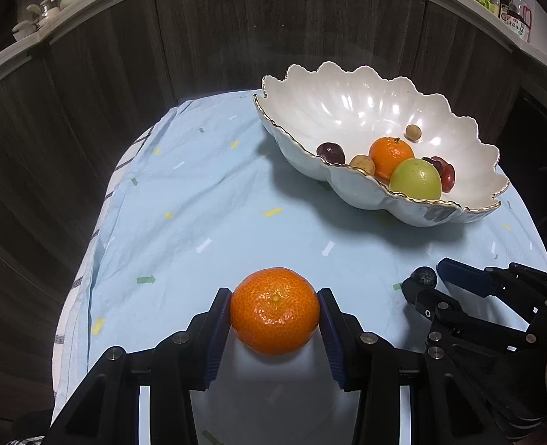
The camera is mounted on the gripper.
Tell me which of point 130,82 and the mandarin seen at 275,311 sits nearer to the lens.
Between the mandarin seen at 275,311 and point 130,82, the nearer to the camera turns out to be the mandarin seen at 275,311.
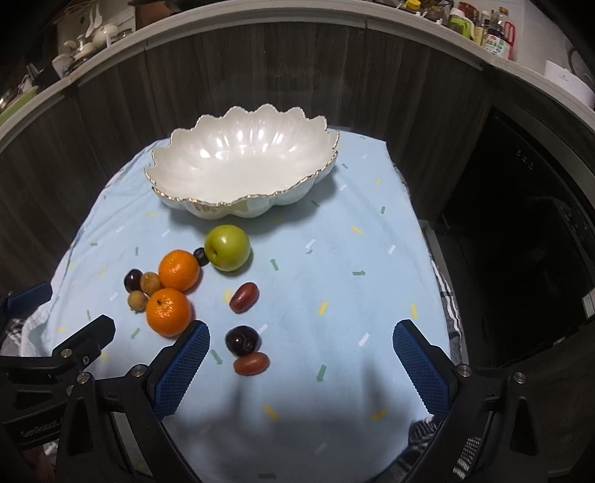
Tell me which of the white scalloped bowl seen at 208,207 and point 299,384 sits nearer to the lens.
Between point 299,384 and the white scalloped bowl seen at 208,207, the nearer to the camera turns out to be point 299,384.
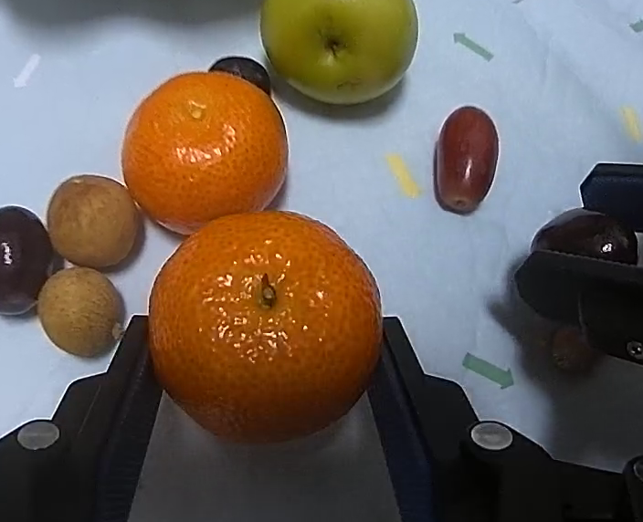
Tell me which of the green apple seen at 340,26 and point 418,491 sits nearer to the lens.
Between point 418,491 and the green apple seen at 340,26, the nearer to the camera turns out to be point 418,491.
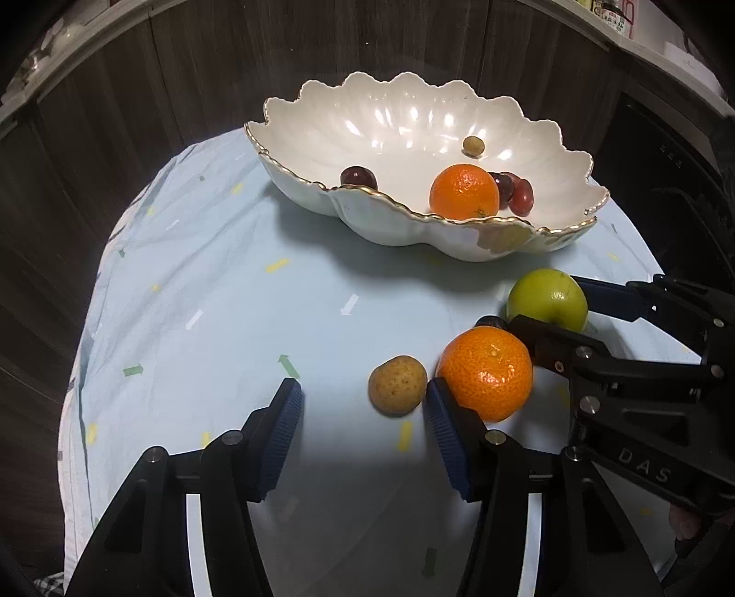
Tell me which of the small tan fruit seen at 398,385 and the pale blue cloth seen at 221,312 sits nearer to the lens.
Between the pale blue cloth seen at 221,312 and the small tan fruit seen at 398,385, the nearer to the camera turns out to be the small tan fruit.
